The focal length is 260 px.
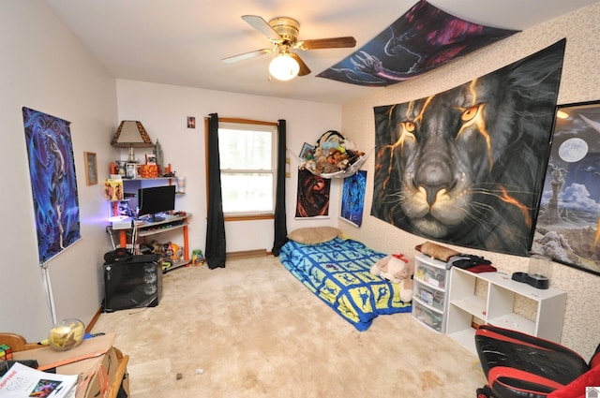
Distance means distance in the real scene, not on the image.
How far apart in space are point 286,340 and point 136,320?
1.43 meters

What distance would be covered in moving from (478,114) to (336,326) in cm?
224

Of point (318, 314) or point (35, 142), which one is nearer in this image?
point (35, 142)

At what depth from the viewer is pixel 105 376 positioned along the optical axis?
1009mm

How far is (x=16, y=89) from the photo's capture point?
1.42 m

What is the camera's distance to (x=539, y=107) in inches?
72.6

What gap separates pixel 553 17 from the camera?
174 centimetres

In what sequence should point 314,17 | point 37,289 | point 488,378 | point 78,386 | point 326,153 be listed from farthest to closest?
point 326,153
point 314,17
point 37,289
point 488,378
point 78,386

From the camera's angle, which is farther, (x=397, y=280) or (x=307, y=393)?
(x=397, y=280)

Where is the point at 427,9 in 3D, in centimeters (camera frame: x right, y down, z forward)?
(82, -122, 167)

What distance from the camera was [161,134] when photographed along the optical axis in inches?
139

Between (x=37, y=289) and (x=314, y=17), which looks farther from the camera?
(x=314, y=17)

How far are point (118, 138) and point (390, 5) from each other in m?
3.07

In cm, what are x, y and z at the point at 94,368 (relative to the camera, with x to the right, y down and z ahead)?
(-77, 64, 98)

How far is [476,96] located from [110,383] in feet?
10.0

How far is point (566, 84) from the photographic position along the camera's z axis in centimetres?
171

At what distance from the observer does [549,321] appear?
1.71m

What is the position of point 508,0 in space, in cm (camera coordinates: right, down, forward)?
(126, -120, 157)

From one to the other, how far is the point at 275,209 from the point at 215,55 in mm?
2321

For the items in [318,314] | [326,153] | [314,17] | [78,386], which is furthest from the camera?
[326,153]

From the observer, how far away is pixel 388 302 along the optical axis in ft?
8.60

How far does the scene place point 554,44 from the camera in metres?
1.75

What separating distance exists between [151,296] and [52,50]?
7.26ft
